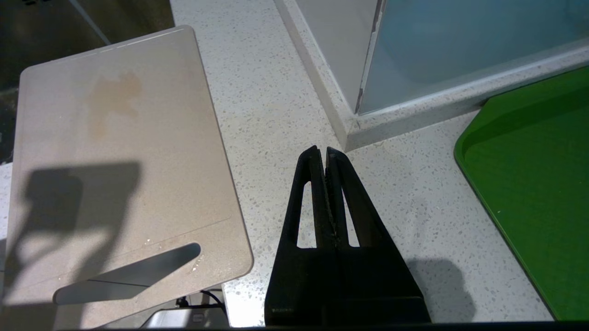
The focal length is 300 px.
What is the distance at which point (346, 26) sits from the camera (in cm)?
27.3

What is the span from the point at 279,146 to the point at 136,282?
0.672 ft

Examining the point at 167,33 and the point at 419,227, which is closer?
the point at 419,227

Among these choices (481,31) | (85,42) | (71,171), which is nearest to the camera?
(481,31)

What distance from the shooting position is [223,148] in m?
0.355

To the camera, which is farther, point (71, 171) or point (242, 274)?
point (71, 171)

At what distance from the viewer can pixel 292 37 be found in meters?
0.425

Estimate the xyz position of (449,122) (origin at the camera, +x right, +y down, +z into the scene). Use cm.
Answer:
(18.8, -5.5, 35.8)

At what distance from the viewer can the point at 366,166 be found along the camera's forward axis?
0.338 m

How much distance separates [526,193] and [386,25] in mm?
236

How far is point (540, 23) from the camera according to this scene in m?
0.295

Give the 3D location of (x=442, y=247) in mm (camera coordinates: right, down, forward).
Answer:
(148, 80, 296)

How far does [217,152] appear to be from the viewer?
13.87 inches

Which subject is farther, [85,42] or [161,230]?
[85,42]

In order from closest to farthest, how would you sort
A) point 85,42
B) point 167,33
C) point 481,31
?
point 481,31 → point 167,33 → point 85,42

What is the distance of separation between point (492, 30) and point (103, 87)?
18.45 inches

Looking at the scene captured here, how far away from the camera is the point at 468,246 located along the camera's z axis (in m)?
0.295

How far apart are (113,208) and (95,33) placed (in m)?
0.558

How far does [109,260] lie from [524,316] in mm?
402

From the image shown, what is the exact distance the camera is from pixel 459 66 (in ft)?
1.022

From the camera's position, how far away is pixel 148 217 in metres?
0.319

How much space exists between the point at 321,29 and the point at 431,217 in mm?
241

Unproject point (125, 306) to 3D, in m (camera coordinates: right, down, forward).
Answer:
(-0.163, 0.134, 0.283)
